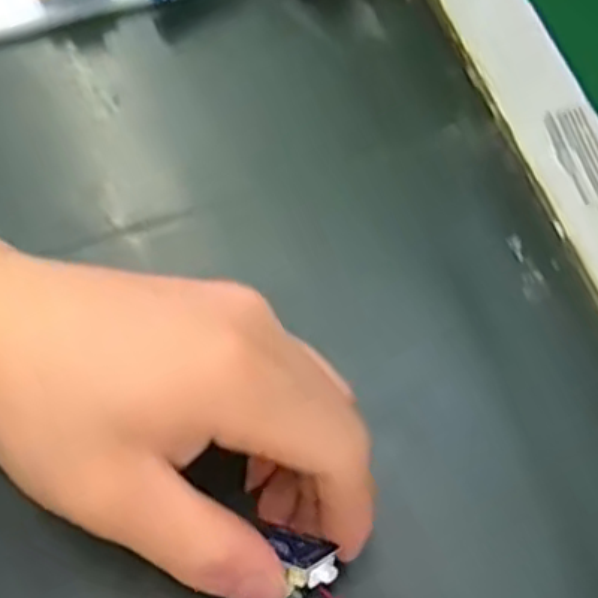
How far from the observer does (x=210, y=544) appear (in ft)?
0.712

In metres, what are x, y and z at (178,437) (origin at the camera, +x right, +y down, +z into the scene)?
(-0.029, 0.034, 0.211)

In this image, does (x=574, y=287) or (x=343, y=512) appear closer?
(x=343, y=512)

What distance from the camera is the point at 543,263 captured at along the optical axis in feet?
1.077

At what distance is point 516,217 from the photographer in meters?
0.334

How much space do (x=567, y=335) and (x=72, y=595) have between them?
20.0 cm

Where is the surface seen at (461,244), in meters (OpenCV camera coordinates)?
(0.061, -0.021, 0.329)

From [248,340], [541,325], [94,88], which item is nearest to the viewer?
[248,340]

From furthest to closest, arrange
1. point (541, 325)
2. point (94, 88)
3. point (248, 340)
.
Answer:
point (94, 88)
point (541, 325)
point (248, 340)

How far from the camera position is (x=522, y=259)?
32.8 centimetres

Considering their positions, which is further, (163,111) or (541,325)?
(163,111)

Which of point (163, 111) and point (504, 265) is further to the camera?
point (163, 111)

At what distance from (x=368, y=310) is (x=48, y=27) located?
186mm

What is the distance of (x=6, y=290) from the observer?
0.745ft

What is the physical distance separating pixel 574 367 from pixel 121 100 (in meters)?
0.208

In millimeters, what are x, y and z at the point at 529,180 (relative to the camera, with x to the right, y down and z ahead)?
(91, -47, 345)

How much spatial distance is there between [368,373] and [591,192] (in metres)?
0.114

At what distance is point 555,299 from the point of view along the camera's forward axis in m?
0.323

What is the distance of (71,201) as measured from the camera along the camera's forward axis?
33.9 cm

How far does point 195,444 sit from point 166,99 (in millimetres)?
195

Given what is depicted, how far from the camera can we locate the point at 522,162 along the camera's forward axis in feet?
1.144

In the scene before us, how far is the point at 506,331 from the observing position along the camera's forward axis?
12.59 inches

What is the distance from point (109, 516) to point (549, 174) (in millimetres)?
225
